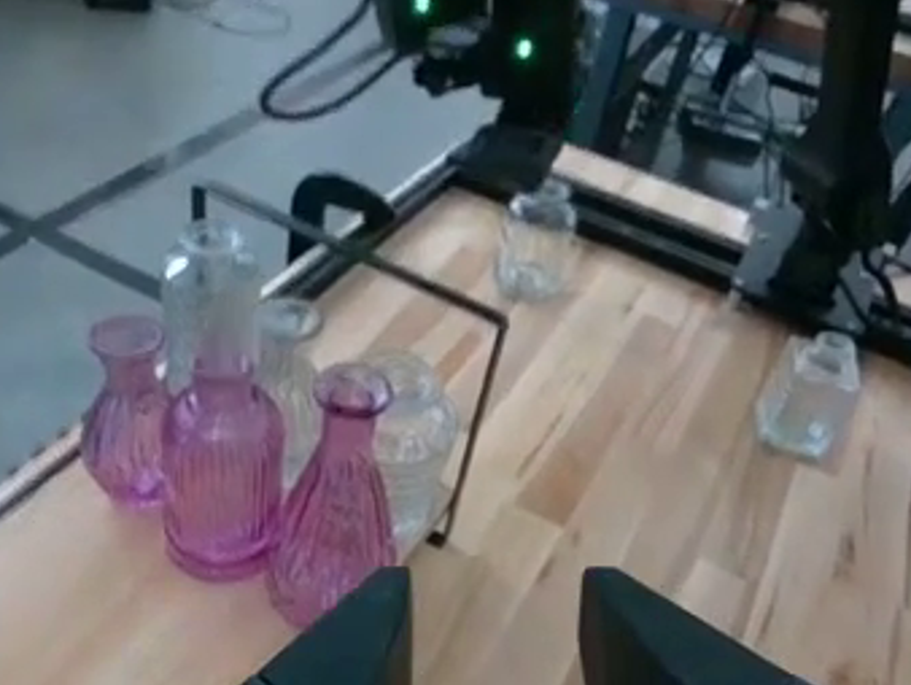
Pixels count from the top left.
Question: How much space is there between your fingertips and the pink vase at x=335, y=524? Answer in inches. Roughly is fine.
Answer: 13 in.

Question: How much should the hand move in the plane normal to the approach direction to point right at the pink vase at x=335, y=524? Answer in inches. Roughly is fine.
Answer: 2 in to the left, 5 in down.

